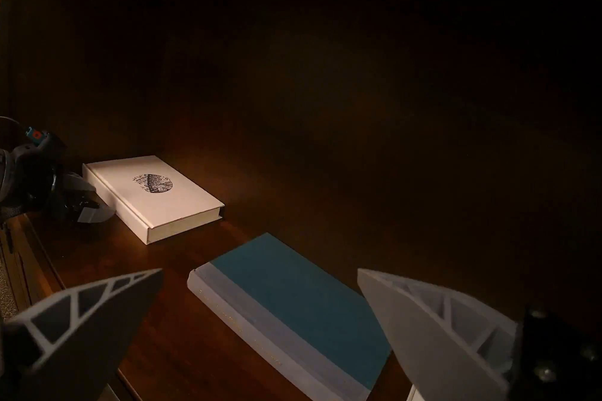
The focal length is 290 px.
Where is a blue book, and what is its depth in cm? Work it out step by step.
Position in the image: (312, 328)
Opposite edges: (226, 253), (375, 381)
Apparent size = √((375 − 226)² + (381 − 253)²) = 196 px
Real size ≈ 23.8 cm
Depth = focal length × real size / apparent size = 290 × 23.8 / 196 = 35.2 cm
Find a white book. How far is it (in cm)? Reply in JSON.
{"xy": [153, 198], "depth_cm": 48.6}
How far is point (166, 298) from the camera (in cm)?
35.1
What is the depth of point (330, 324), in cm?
33.8
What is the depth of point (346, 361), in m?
0.296
